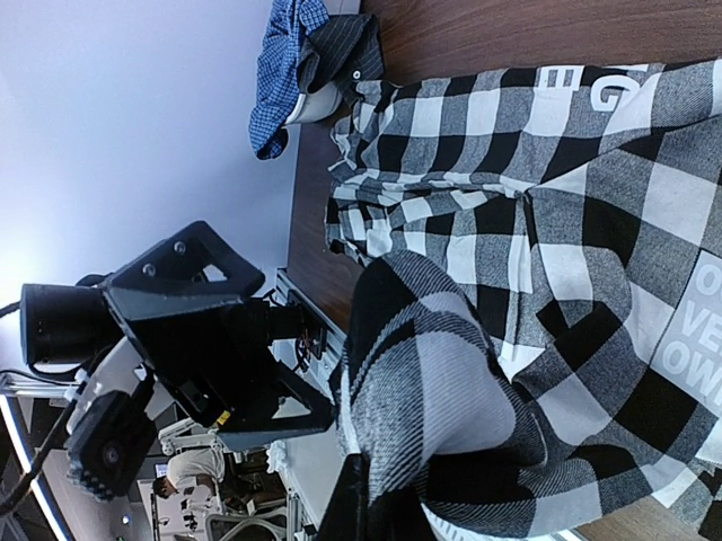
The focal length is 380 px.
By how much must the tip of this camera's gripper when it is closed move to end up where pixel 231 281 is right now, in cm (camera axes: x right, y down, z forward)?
(-5.7, -4.9, 5.7)

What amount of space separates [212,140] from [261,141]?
0.218 m

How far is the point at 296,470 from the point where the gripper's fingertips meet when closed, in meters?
0.841

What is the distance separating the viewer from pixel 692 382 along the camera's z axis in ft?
0.470

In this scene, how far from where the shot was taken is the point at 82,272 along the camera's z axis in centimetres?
66.3

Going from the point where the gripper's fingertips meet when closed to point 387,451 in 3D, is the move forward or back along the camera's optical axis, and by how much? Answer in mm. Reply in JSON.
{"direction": "back", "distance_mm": 18}

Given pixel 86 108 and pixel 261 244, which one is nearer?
pixel 86 108

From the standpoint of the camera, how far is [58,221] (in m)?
0.612

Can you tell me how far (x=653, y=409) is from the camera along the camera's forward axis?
0.534 feet

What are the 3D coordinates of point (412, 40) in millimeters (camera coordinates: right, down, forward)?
(55, -277, 407)

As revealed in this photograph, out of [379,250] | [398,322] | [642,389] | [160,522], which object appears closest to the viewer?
[398,322]

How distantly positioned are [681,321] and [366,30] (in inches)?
19.99

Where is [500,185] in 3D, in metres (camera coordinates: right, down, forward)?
(0.092, -0.057, 0.251)

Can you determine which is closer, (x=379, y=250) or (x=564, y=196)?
(x=564, y=196)

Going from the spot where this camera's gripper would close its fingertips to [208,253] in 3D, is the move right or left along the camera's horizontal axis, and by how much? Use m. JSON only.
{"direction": "left", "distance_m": 0.078}

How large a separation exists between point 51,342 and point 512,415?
0.840 ft

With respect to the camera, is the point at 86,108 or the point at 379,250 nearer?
the point at 379,250

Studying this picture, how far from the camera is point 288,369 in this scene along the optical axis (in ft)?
0.761

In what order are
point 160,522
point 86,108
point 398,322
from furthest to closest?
point 160,522 → point 86,108 → point 398,322

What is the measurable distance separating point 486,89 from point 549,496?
0.286 m

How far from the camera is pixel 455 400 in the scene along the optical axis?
0.085 meters

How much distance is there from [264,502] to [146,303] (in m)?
2.711

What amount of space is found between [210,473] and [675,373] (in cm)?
373.4

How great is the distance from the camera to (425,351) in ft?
0.297

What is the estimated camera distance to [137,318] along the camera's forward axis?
15.7 cm

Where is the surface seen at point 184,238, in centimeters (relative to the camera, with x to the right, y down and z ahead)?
(-9.3, -1.5, 17.9)

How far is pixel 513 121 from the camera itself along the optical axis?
0.829 ft
